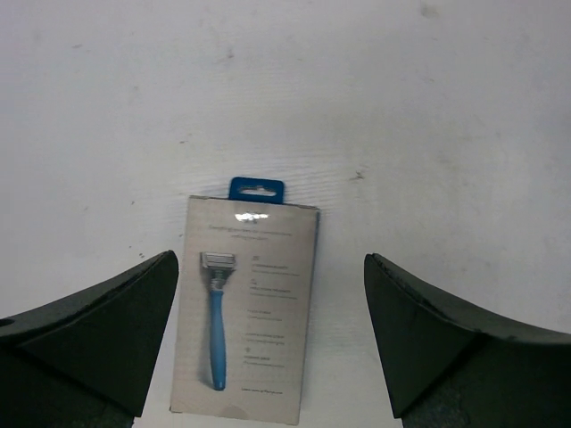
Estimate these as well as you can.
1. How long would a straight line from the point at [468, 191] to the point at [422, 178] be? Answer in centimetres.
4.5 cm
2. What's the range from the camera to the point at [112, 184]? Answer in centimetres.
33.7 cm
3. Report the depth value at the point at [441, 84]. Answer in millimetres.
328 mm
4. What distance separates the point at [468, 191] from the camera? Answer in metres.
0.326 m
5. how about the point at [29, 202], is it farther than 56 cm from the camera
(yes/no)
no
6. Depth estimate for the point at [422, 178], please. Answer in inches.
12.9 in
